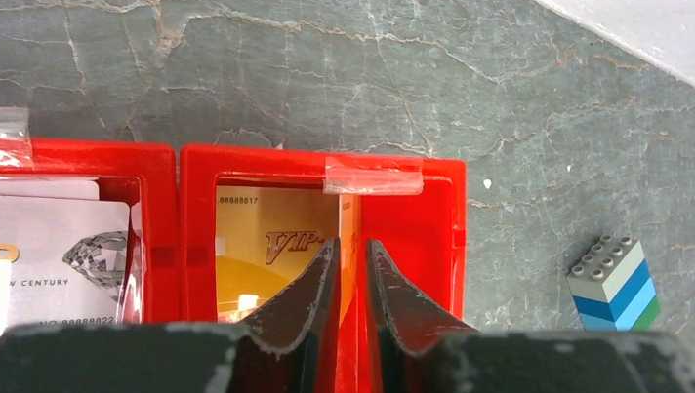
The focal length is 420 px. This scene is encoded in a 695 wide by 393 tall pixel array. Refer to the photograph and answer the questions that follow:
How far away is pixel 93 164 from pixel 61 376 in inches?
4.14

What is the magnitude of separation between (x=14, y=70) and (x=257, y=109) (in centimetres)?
10.1

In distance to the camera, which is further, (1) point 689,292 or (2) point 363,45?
(1) point 689,292

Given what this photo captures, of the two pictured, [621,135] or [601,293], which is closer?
[601,293]

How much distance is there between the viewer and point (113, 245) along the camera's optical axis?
0.174 meters

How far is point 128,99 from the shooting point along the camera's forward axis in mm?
193

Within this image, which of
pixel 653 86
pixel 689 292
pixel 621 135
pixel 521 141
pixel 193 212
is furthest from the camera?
pixel 689 292

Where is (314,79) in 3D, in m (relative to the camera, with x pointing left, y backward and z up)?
(0.018, -0.238, 0.066)

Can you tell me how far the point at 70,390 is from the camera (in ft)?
0.101

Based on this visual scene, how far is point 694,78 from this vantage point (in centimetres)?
44.8

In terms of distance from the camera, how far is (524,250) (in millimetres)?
324

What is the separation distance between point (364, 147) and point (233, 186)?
0.089 metres

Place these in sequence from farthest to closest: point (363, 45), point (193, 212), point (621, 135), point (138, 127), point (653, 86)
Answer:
point (653, 86) → point (621, 135) → point (363, 45) → point (138, 127) → point (193, 212)

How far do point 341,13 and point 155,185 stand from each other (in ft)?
0.538

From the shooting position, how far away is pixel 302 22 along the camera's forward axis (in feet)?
0.764

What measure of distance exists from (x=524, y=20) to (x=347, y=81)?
0.550 ft

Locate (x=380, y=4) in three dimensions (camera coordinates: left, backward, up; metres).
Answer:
(-0.020, -0.257, 0.117)

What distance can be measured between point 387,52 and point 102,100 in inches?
6.21

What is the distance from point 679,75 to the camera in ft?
1.432

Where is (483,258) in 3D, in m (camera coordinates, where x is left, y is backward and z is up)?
(-0.099, -0.303, -0.045)

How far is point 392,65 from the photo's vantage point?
262 millimetres

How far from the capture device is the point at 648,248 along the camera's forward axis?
416 millimetres

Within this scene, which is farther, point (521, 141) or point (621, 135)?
point (621, 135)
